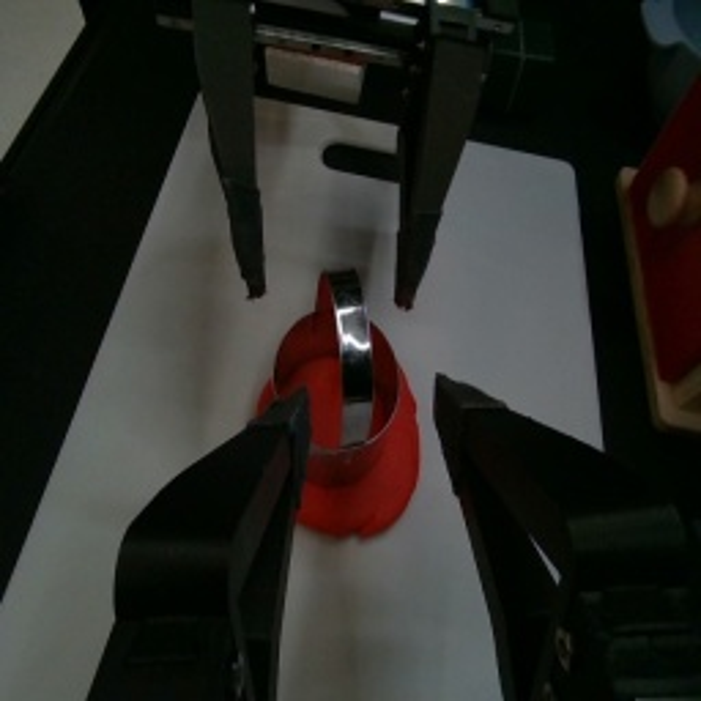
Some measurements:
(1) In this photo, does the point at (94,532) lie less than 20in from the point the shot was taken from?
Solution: yes
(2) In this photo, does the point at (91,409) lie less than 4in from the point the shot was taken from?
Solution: no
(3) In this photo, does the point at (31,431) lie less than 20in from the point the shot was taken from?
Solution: yes
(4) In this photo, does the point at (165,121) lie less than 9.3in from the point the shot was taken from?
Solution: no
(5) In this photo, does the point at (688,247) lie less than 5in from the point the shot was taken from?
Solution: no
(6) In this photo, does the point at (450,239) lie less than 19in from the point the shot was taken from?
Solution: yes
